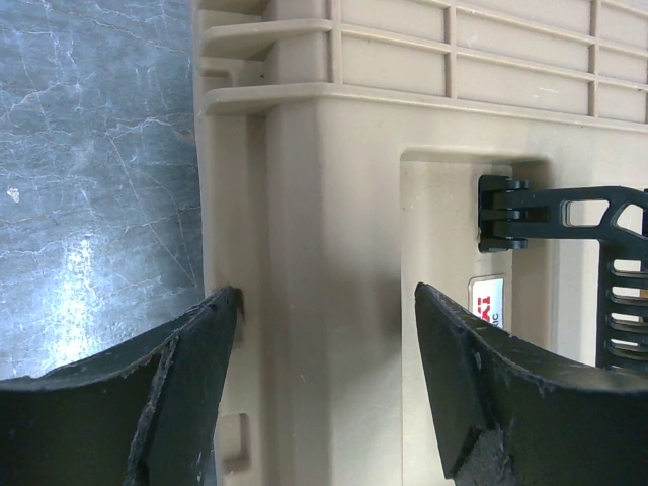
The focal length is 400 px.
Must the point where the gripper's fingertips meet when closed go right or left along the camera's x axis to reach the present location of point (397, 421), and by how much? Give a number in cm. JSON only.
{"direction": "right", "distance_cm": 2.7}

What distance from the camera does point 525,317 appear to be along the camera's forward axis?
0.654 ft

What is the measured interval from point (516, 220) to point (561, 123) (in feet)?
0.171

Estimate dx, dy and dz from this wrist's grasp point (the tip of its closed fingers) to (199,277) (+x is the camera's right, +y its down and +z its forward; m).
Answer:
(-0.103, 0.008, 0.170)

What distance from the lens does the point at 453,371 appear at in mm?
104

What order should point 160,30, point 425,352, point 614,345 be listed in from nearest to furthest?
point 425,352, point 614,345, point 160,30

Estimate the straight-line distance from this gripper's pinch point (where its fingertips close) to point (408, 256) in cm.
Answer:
4.7

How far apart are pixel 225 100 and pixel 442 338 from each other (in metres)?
0.101

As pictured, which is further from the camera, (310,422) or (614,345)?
(614,345)

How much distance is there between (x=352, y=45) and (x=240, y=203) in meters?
0.067

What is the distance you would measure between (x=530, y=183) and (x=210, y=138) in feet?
0.484

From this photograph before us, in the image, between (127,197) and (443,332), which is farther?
(127,197)

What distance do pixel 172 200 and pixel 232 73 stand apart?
190 mm

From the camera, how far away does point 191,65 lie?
0.307 m

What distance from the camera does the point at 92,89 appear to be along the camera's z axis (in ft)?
0.921

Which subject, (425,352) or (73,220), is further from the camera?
(73,220)

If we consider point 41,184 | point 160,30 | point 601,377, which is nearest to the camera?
point 601,377

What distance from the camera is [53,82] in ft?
0.887

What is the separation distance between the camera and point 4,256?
0.868ft

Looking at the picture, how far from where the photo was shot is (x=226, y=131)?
142 mm

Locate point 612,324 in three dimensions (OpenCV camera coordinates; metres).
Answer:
(0.113, 0.032, 0.158)

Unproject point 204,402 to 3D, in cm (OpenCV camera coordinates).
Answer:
(-3.6, 4.5, 11.1)

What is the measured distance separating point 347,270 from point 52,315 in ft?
0.821

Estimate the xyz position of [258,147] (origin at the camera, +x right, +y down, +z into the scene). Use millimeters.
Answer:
(-27, -36, 148)

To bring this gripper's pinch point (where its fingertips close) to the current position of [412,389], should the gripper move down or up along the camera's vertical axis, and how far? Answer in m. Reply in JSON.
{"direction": "down", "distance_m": 0.044}

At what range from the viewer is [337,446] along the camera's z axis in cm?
13.5

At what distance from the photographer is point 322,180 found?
0.132 meters
